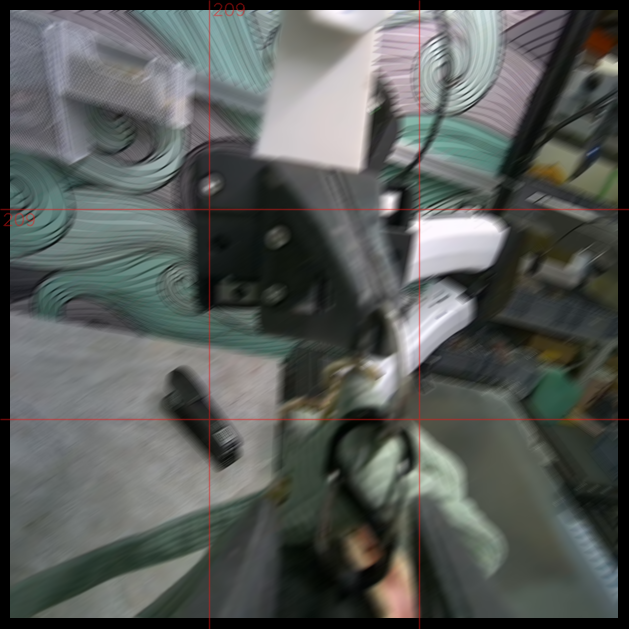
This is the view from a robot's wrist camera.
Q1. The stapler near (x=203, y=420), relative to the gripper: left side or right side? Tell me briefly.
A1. From what I can see, left.

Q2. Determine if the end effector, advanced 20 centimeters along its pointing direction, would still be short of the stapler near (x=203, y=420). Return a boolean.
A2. true

